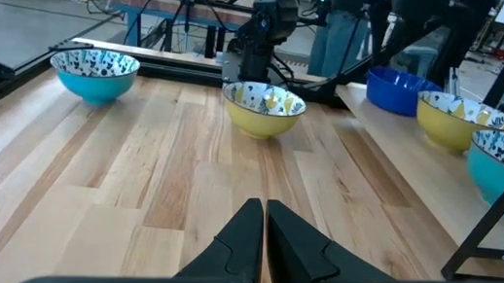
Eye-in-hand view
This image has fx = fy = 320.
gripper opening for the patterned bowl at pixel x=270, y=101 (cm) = 10.8
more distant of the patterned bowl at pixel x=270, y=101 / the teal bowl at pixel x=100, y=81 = patterned bowl
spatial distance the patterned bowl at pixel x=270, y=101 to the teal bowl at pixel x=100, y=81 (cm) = 24.5
